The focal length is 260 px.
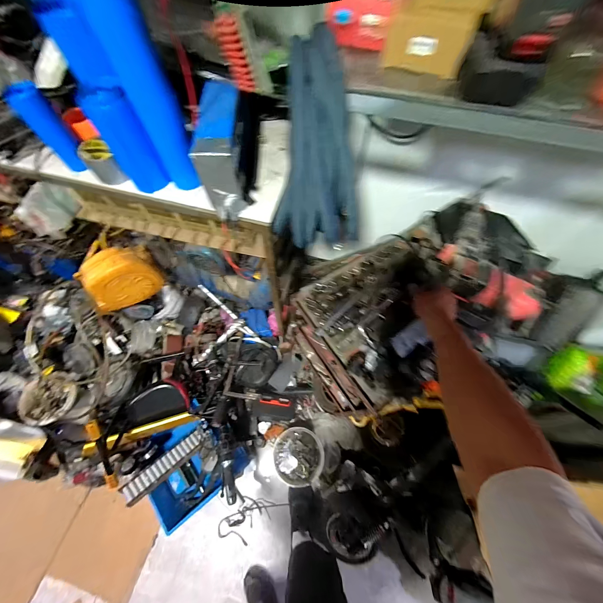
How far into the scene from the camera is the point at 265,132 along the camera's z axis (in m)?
0.679

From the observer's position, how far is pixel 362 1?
0.418m

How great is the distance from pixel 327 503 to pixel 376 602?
37.7 centimetres

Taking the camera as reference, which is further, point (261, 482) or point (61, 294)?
point (61, 294)

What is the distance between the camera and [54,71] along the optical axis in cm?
63.2

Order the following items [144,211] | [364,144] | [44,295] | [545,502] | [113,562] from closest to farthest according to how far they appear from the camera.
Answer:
[545,502]
[144,211]
[364,144]
[113,562]
[44,295]

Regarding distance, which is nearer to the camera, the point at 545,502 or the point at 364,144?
the point at 545,502

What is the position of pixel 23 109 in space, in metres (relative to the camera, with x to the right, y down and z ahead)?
(-0.533, -0.369, 0.496)

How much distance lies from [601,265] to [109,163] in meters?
1.933

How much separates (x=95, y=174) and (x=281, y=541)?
1419 mm

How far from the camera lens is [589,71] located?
368 mm

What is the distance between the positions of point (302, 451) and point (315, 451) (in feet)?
0.192

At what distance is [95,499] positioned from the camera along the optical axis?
1.089 metres

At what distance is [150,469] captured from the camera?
0.942 meters

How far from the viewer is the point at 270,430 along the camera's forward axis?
3.948 ft

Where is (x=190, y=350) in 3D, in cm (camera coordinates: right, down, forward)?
(-57.3, 25.2, 132.6)

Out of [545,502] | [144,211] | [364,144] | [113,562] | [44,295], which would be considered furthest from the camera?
[44,295]

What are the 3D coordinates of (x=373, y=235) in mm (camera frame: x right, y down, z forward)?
(311, -286, 1116)

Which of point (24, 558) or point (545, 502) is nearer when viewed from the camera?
point (545, 502)

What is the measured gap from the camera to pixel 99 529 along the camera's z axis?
1055 mm

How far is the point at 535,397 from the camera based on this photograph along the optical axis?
862mm

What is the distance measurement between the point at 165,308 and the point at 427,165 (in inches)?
50.74

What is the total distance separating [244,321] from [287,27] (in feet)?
3.339
